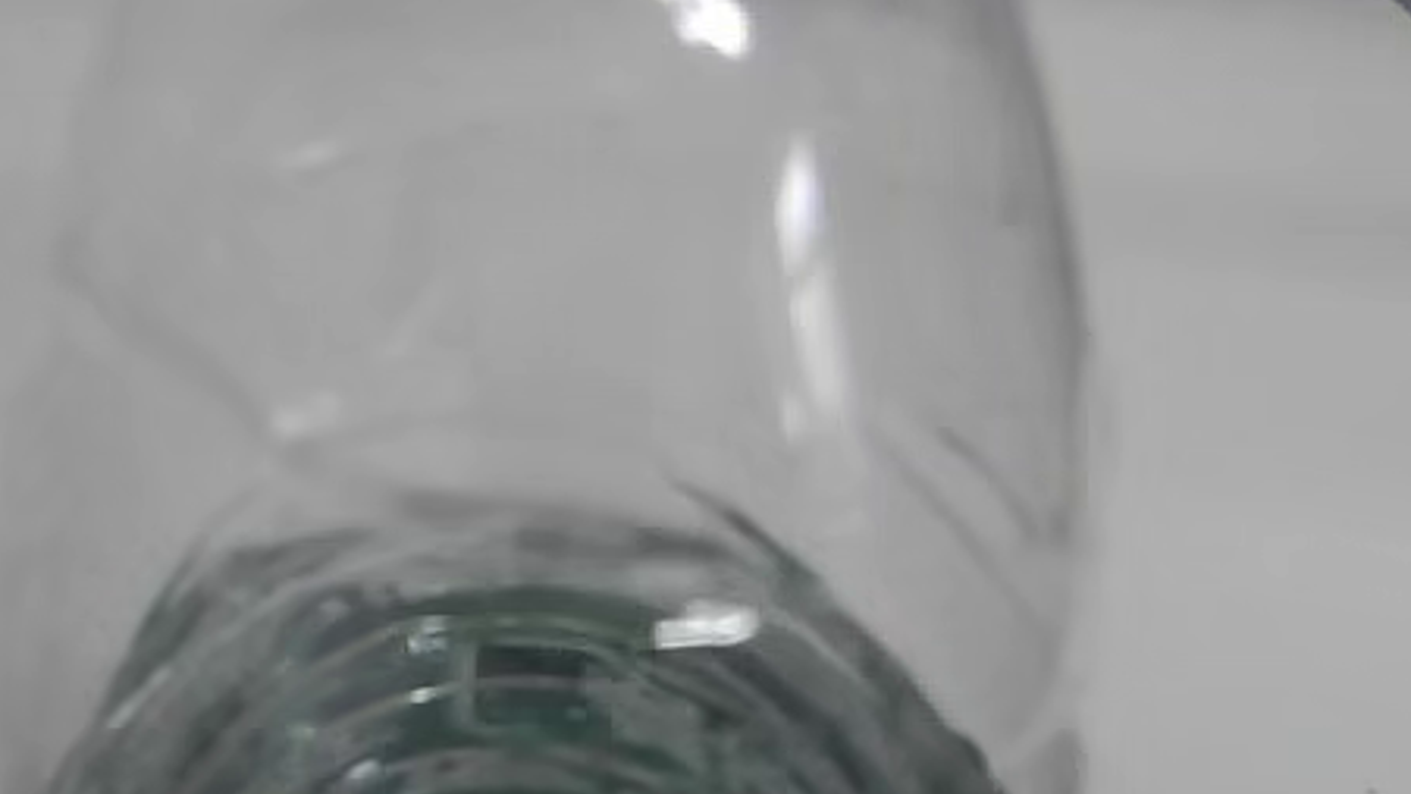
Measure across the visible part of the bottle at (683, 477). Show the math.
Real span ≈ 20.2 cm
Edges: (7, 477), (1077, 477)
Apparent span = 1077 - 7 = 1070 px
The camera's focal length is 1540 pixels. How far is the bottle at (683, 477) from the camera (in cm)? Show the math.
Depth = focal length · real span / apparent span = 1540 · 20.2 / 1070 = 29.1 cm
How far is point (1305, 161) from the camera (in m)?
0.41
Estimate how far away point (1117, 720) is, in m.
0.24
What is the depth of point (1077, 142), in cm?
42.3
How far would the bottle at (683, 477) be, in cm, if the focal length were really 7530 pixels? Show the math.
Depth = focal length · real span / apparent span = 7530 · 20.2 / 1070 = 142.2 cm
